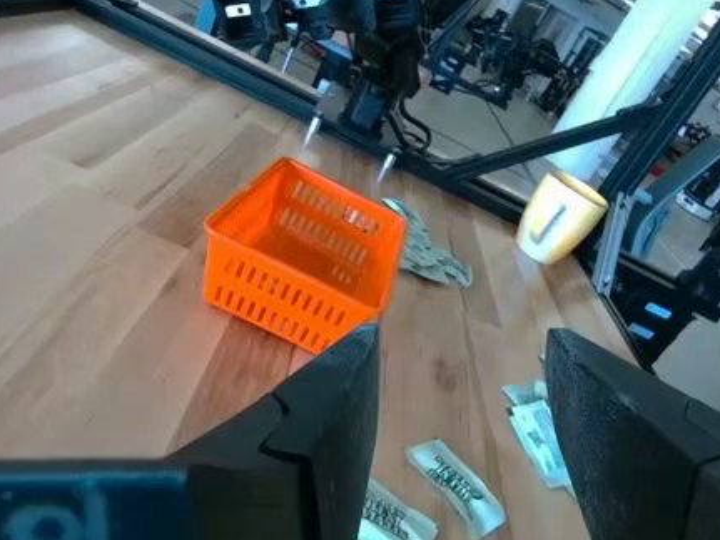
Question: I'd like the distance from the camera to pixel column 74, row 193.
Answer: Maybe 15.0 inches.

Question: In three-dimensional space, how far apart are pixel column 488, row 375 and pixel column 328, row 465?
Answer: Approximately 14.4 inches.

Question: Please tell me the depth of pixel column 62, row 226 as seen from the camera.
Answer: It's 13.8 inches away.

Question: what depth is pixel column 488, row 375 at
Answer: It's 16.3 inches away.

Question: Distance of pixel column 645, row 418 from the lens?
Answer: Roughly 2.6 inches.

